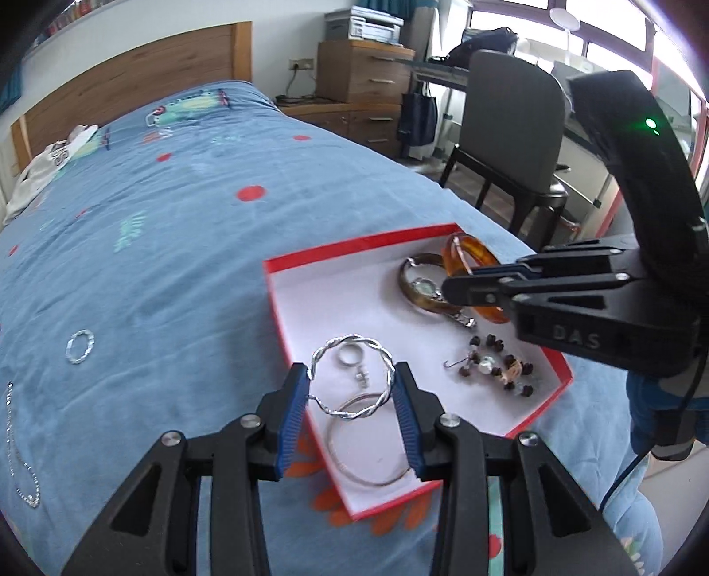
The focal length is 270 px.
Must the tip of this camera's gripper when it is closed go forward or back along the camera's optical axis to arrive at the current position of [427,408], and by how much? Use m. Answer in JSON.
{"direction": "back", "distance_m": 0.047}

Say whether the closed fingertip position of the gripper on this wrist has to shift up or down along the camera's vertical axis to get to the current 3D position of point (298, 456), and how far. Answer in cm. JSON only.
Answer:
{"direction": "down", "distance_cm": 7.0}

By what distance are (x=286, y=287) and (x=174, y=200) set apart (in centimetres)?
28.6

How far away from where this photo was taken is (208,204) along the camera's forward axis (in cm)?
34.4

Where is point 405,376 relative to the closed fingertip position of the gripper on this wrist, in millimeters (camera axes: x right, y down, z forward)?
(22, -3, -25)

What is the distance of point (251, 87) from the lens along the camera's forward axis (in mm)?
973

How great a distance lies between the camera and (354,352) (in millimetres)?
216

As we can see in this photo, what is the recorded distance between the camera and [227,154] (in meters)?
0.484

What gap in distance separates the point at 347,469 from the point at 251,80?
70.17 inches

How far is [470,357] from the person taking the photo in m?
0.211

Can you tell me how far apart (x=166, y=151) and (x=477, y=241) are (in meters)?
0.752

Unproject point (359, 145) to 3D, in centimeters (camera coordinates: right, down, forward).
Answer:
(2.0, -36.0, 57.3)

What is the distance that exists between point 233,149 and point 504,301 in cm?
61.8

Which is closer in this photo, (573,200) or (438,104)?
(573,200)

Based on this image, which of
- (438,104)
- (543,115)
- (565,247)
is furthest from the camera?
(438,104)

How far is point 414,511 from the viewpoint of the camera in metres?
0.137

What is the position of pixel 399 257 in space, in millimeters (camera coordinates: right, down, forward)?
(50, -43, 281)

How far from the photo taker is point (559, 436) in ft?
0.531

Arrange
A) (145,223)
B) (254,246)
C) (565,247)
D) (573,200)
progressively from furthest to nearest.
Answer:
1. (573,200)
2. (145,223)
3. (254,246)
4. (565,247)

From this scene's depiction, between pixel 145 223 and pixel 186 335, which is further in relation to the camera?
pixel 145 223

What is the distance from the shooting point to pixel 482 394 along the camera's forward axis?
197mm

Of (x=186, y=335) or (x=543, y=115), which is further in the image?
(x=543, y=115)

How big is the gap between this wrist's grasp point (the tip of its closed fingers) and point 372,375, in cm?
7.9

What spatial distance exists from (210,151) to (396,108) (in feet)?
4.722

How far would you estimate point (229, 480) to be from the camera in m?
0.051

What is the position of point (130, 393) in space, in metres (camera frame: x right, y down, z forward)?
(-0.183, 0.079, 0.160)

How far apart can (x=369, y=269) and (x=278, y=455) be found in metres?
0.220
